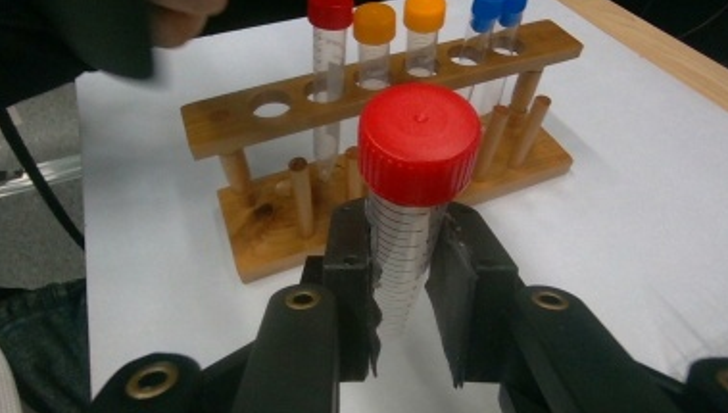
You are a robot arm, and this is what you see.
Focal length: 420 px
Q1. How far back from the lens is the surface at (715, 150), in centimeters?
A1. 32.4 centimeters

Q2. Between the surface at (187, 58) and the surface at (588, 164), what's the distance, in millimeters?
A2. 363 millimeters

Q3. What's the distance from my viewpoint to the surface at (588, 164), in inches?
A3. 12.4 inches

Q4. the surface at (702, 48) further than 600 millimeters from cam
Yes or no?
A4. yes

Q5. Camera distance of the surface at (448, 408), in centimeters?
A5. 20.5 centimeters

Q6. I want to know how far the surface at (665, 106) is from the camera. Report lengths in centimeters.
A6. 35.9 centimeters

